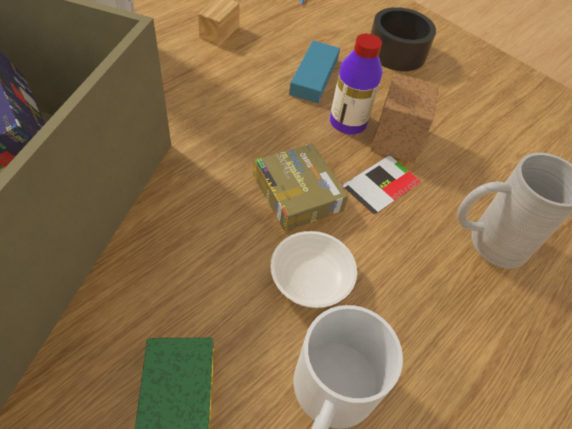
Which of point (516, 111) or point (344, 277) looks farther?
point (516, 111)

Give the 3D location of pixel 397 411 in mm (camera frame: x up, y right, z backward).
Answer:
(-175, 100, -428)

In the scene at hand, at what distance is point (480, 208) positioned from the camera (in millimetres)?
578

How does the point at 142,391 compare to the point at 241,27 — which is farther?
the point at 241,27

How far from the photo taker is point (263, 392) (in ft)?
1.403

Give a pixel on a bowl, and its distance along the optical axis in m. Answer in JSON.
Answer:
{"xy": [313, 269], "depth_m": 0.502}

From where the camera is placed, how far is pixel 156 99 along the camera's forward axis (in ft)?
1.686

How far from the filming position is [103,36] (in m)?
0.481

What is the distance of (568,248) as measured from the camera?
553 millimetres

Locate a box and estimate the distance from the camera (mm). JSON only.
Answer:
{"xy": [299, 186], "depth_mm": 535}

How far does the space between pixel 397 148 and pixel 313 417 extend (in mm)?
339

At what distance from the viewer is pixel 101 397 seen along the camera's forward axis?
1.358 ft

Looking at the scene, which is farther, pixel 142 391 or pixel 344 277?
pixel 344 277

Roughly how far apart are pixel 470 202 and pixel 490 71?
1.186 ft

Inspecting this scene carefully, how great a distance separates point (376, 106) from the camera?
67.1cm

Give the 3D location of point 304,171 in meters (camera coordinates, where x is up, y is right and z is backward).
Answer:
(0.049, 0.021, -0.549)

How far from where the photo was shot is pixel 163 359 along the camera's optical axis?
0.414 m

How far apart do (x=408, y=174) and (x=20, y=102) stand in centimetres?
43.0

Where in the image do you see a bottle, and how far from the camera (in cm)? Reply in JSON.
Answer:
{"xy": [357, 86], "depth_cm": 57.2}

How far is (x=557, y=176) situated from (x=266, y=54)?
431 mm
